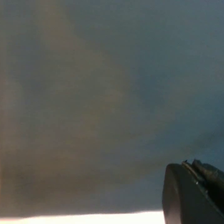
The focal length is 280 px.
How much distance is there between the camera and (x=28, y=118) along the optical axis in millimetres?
211

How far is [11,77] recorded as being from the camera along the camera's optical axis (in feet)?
0.67

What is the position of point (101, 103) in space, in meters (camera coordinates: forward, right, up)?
(0.228, -0.008, 0.007)

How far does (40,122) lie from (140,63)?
0.09 metres

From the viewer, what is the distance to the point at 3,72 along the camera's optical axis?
202 mm

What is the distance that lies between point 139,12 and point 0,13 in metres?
0.11

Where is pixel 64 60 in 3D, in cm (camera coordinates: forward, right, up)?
(21.9, -3.7, 4.1)

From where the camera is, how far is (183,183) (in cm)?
10.2

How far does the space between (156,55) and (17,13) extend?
0.375 ft

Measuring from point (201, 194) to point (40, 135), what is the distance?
146 millimetres

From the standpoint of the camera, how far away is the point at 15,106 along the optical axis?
0.680ft

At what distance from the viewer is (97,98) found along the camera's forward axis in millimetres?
227

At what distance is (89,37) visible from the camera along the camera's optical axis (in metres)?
0.22

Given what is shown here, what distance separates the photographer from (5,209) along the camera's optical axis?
211mm

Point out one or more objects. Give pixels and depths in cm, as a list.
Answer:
- shirt (99, 93): 22.7 cm
